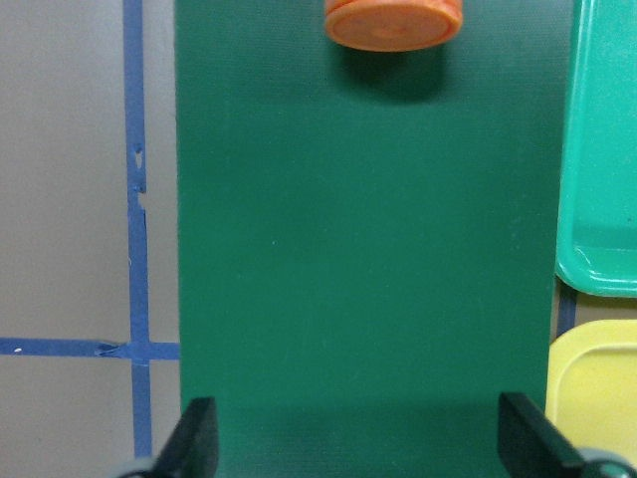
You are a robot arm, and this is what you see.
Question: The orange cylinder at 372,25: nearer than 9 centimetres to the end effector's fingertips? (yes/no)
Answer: no

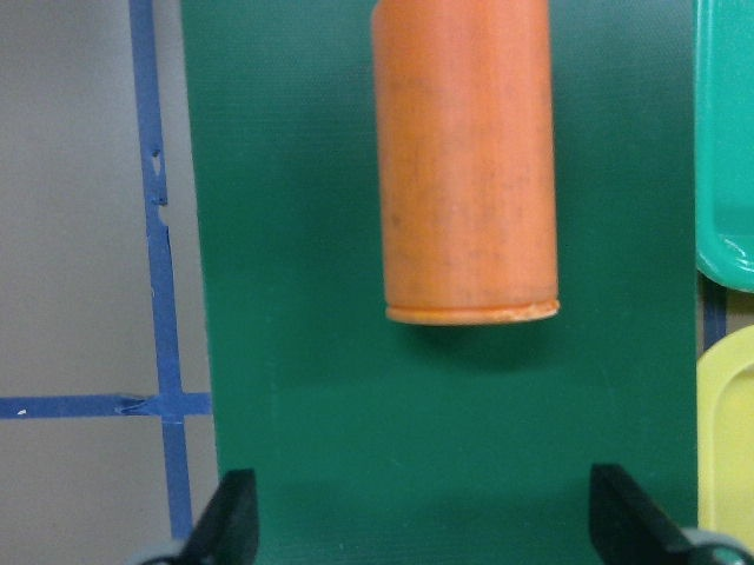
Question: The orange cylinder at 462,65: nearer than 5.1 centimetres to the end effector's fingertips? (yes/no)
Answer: no

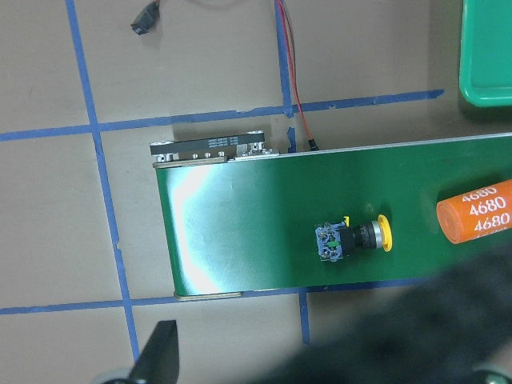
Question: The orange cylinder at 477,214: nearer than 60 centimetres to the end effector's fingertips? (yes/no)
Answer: yes

